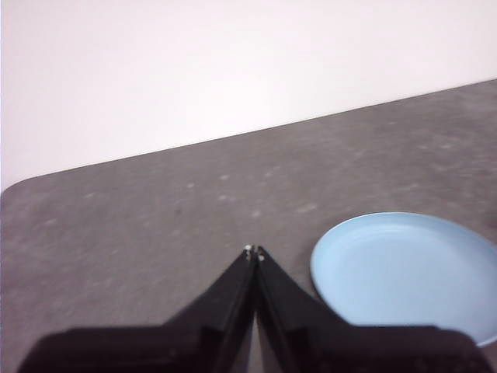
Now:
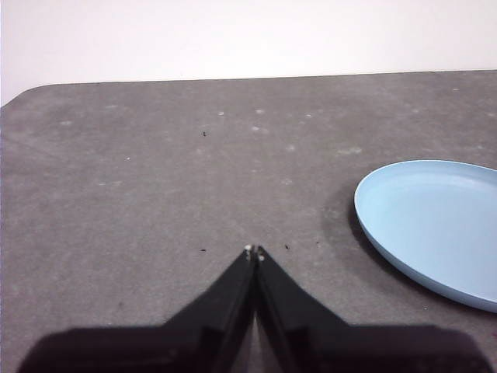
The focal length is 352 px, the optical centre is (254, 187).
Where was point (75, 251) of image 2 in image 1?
hidden
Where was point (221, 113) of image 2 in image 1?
[191, 184]
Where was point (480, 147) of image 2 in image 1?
[414, 184]
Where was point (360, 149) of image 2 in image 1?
[315, 205]
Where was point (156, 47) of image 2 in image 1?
[121, 129]
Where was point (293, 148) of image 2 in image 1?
[258, 213]
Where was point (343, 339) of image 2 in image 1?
on the gripper
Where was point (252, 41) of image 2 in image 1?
[208, 109]
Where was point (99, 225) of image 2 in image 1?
hidden
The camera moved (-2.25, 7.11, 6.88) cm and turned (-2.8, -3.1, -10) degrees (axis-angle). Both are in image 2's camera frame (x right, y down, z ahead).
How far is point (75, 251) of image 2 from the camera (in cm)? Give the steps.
Match in image 1: hidden, so can't triangulate
Depth ≈ 30.6 cm
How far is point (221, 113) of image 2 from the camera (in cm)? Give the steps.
Match in image 1: (191, 184)
Lens distortion: small
Without the rotation = (191, 184) rotated by (2.8, 3.1, 10) degrees = (213, 158)
Shift in y = 158 - 113 = 45 px
Pixels from centre = 158 - 187 = -29 px
Depth = (focal length * move down - pixels from centre * move ahead) / shift = (352 * 7.11 - (-29) * 6.88) / 45 = (2502.72 - (-199.52)) / 45 = 2702.24 / 45 = 60.0 cm
